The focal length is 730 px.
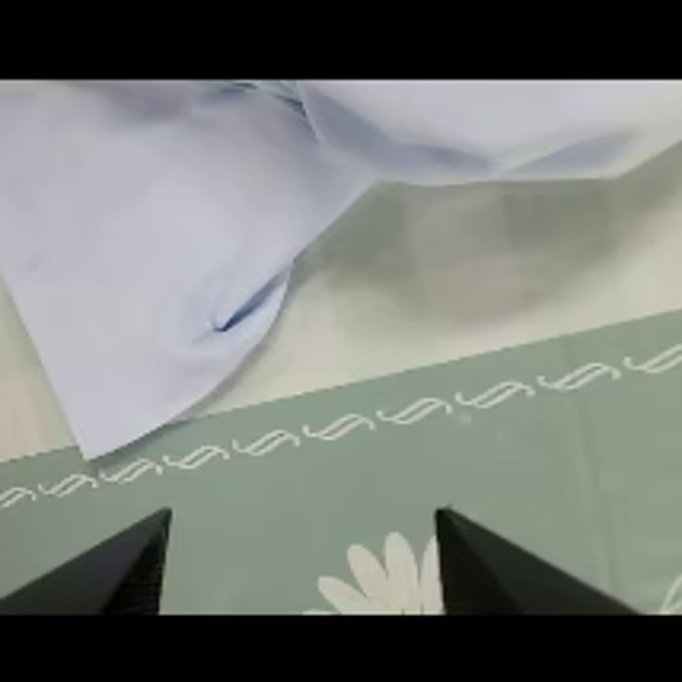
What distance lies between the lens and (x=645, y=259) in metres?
0.323

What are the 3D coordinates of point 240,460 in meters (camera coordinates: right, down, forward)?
(-0.048, 0.057, 0.343)

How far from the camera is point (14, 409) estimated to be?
0.357 metres

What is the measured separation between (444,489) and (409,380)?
52mm

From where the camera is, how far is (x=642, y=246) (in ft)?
1.060

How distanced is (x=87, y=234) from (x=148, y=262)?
34 mm

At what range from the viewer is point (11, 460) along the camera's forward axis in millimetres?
360

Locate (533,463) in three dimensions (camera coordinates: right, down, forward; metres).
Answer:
(0.085, 0.054, 0.326)

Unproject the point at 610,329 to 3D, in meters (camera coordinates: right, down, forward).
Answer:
(0.116, -0.004, 0.324)

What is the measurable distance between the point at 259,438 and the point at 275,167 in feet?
0.409

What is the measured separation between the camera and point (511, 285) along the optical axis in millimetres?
326

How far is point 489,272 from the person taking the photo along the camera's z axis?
0.326m

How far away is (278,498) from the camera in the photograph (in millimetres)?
342

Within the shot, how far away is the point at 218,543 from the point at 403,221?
0.175 meters

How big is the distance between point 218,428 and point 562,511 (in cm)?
16.1

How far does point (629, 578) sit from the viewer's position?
0.324m

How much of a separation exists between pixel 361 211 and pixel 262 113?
0.064m

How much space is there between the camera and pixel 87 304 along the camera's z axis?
34.8 cm
